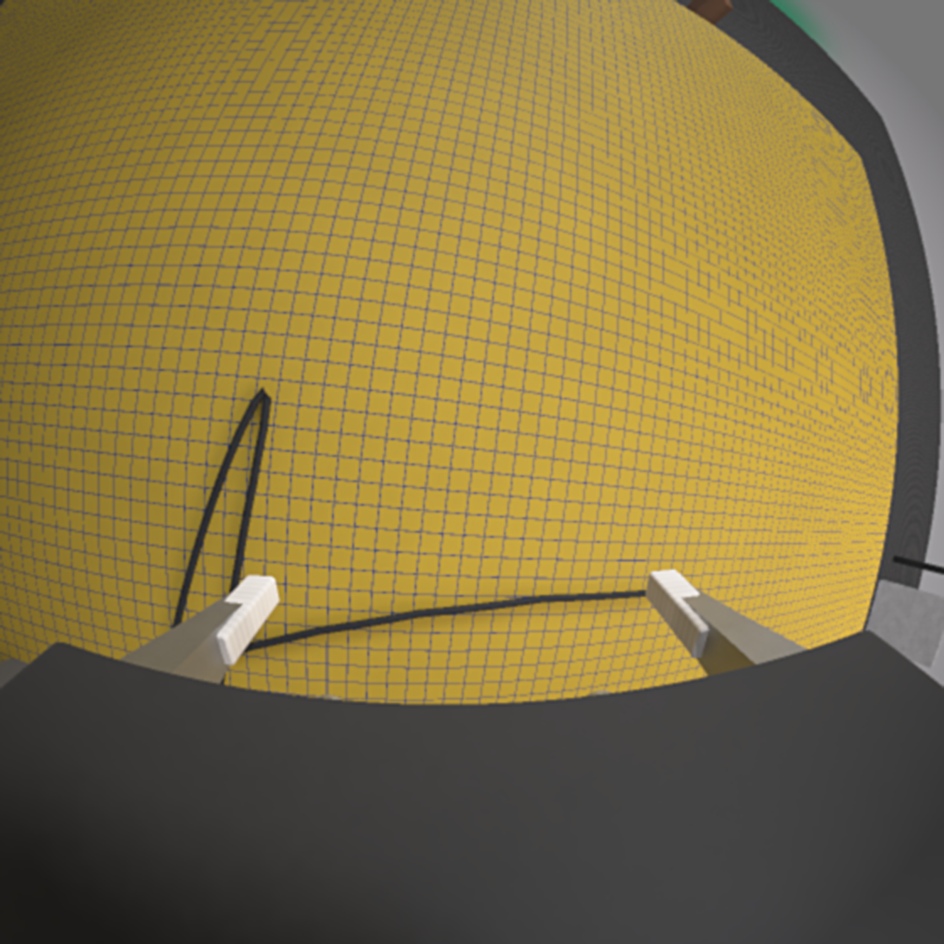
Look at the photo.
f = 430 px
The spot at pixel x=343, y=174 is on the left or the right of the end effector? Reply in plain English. With respect to the fingers, the spot at pixel x=343, y=174 is located on the left.
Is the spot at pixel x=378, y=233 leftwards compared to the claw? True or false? True.
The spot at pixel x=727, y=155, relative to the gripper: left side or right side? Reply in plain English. Relative to the end effector, the spot at pixel x=727, y=155 falls on the right.
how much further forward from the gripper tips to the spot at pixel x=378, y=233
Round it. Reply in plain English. Counting only the direction the gripper points, the spot at pixel x=378, y=233 is ahead of the jaw tips by 6 centimetres.
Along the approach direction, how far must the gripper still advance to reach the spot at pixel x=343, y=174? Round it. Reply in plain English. Moving straight along its axis, the tool tip reaches the level of the spot at pixel x=343, y=174 after 7 centimetres.
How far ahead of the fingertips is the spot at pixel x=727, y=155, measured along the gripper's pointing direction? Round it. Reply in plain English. Depth-wise, along the approach, the spot at pixel x=727, y=155 lies in front of the fingers by 13 centimetres.
